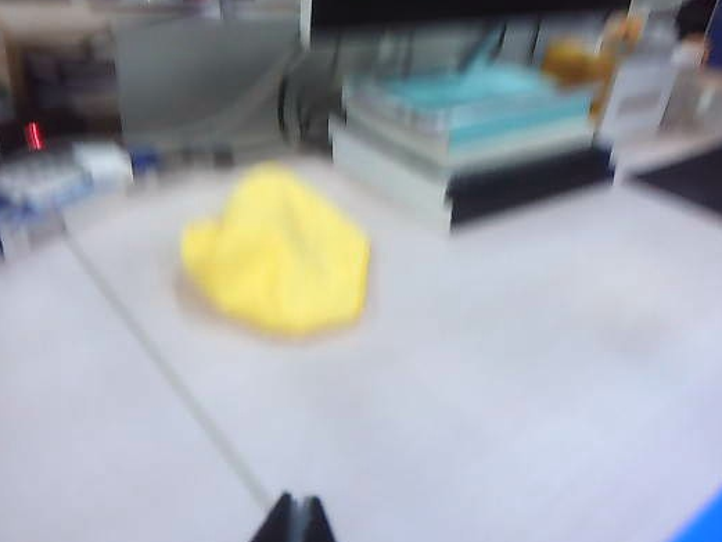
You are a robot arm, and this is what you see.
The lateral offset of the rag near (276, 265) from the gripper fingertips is 6.0 cm to the left.
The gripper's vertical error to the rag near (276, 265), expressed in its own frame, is 16.5 cm down.
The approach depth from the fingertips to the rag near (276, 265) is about 35.8 cm.
